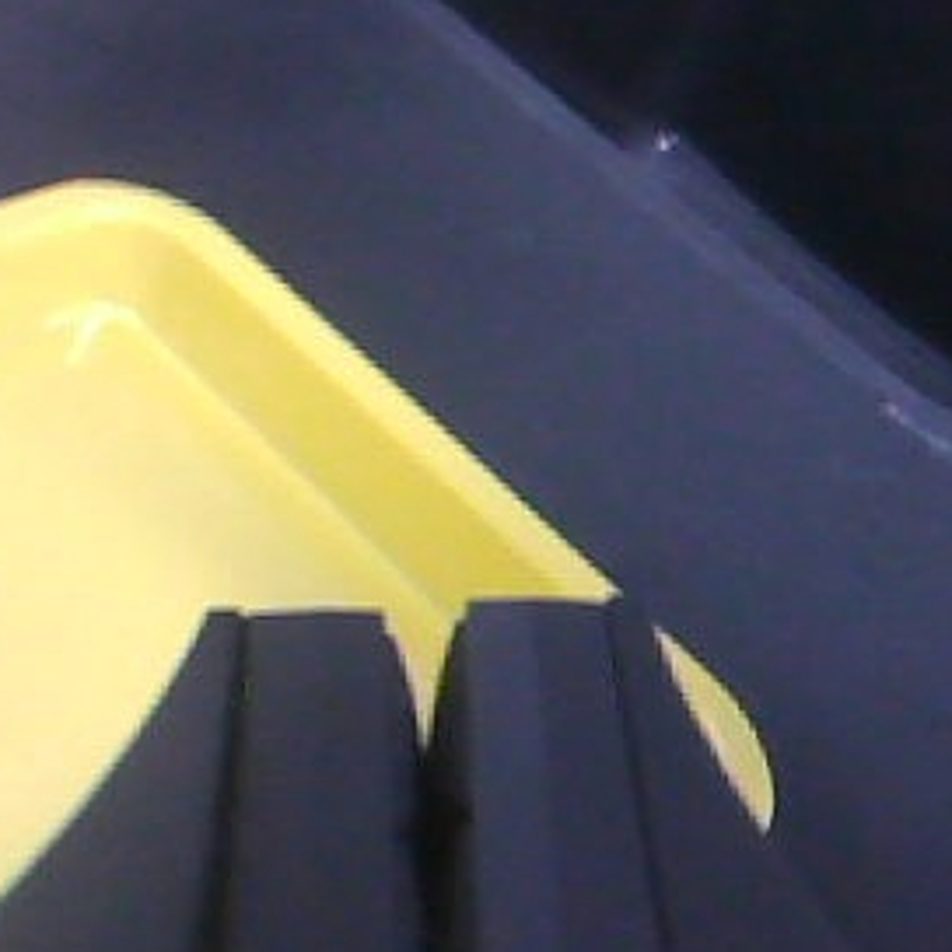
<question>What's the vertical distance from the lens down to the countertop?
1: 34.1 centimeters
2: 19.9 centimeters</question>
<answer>1</answer>
